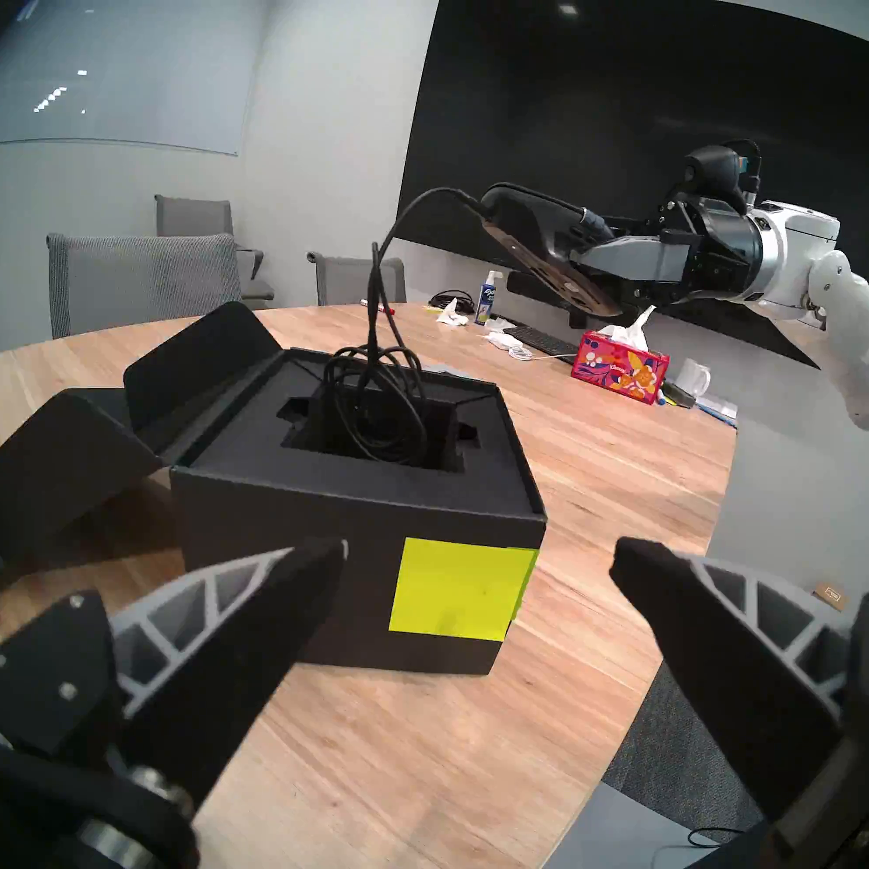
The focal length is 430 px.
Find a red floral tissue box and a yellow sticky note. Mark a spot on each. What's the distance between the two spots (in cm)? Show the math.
Red floral tissue box: at (632, 372), depth ≈ 108.2 cm
Yellow sticky note: at (457, 589), depth ≈ 25.8 cm
Gap across the image ≈ 47.2 cm
Depth gap = 108.2 - 25.8 = 82.4 cm
Straight-line distance = √(gap across the image² + depth gap²) = √(47.2² + 82.4²) = 95.0 cm
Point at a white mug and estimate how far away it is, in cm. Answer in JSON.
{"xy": [694, 375], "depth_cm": 123.7}
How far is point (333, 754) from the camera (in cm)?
23.5
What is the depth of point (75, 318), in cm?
73.2
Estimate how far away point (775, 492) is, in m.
1.342
